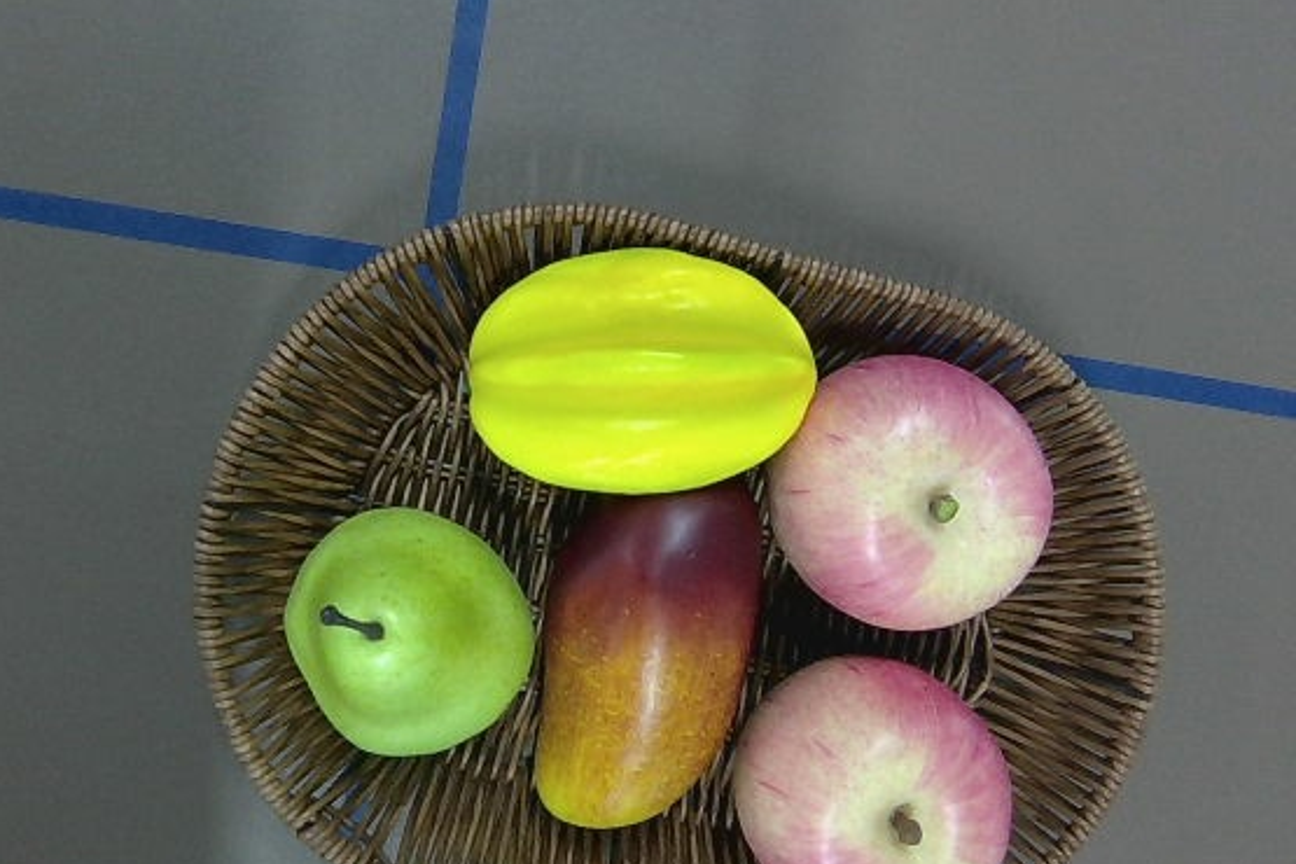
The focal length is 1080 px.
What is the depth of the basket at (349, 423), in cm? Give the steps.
Physical size: about 30.0 cm
Opposite edges: (210, 480), (1142, 721)
Size in pixels = sqrt((1142 - 210)^2 + (721 - 480)^2) = 963 px
Distance = focal length * physical size / size in pixels = 1080 * 30.0 / 963 = 33.6 cm
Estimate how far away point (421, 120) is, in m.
0.360
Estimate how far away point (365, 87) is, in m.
0.357
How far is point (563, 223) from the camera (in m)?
0.329
